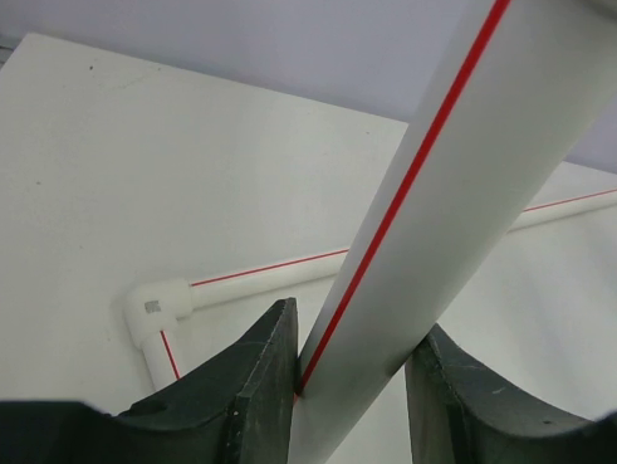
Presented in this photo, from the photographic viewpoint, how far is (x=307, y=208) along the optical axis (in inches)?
21.08

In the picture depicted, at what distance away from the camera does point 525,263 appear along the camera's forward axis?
568mm

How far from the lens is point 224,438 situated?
0.07 meters

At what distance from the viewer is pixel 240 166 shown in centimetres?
55.2

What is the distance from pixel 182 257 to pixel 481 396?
0.40 meters

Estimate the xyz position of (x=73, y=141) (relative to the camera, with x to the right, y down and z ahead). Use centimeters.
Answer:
(-23.5, -9.0, 51.4)

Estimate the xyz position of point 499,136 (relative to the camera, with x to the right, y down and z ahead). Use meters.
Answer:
(0.027, -0.014, 0.069)

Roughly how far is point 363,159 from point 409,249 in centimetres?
54.4

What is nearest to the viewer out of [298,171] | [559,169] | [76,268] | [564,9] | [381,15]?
[564,9]

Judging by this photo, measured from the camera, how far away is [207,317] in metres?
0.41

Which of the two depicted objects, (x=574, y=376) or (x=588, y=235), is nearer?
(x=574, y=376)

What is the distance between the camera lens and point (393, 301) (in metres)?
0.10

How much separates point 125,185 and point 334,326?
1.402 feet

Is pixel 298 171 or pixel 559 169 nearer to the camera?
pixel 298 171

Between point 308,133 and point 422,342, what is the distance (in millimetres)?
536

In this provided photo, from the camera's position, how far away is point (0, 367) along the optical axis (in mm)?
349

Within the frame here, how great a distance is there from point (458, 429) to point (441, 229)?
0.107ft

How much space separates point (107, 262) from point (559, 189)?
61.4cm

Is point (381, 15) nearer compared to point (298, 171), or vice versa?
point (298, 171)

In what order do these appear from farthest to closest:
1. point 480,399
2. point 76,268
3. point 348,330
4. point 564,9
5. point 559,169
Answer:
point 559,169, point 76,268, point 348,330, point 480,399, point 564,9

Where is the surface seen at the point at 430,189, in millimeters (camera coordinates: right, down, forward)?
(20, -7, 79)

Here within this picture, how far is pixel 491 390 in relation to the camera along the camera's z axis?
8.1 cm

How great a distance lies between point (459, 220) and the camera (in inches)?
3.17
